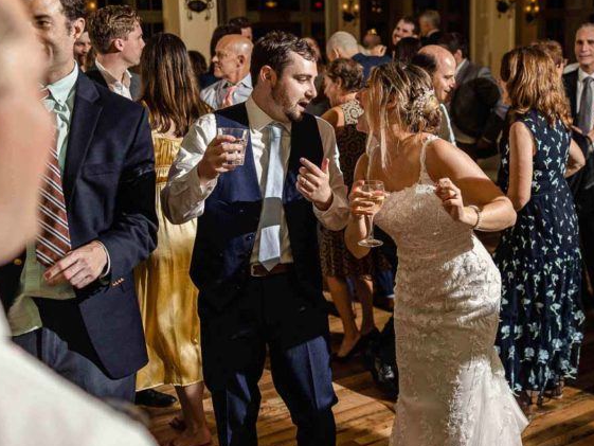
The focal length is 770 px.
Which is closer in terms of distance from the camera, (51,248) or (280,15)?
(51,248)

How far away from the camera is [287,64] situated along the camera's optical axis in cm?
248

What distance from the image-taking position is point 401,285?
8.97 ft

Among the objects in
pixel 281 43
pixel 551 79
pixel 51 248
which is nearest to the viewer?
pixel 51 248

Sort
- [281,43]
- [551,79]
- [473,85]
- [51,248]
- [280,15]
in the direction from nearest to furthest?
[51,248] < [281,43] < [551,79] < [473,85] < [280,15]

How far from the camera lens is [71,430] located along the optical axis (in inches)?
21.8

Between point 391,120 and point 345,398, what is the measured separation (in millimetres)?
1767

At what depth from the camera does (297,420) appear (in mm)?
2652

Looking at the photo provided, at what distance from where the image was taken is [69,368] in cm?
207

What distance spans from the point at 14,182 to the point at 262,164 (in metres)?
1.92

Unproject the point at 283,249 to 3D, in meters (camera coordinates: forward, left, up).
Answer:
(2.51, 0.04, -0.08)

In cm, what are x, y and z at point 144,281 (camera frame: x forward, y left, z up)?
(360, 70, -27)

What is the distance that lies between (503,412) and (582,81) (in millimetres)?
3167

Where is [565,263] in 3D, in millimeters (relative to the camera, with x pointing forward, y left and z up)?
(3697, -1303, -194)

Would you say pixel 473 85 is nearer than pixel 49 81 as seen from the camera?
No

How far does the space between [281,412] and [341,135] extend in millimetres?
1583

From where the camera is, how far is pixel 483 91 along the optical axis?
16.6 feet

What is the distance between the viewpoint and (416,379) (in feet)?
8.73

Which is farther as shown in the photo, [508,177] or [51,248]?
[508,177]

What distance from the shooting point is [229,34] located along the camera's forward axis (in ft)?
17.2

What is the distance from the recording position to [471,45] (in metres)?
12.0

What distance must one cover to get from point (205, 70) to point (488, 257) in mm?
4171

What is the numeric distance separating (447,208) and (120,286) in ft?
3.46
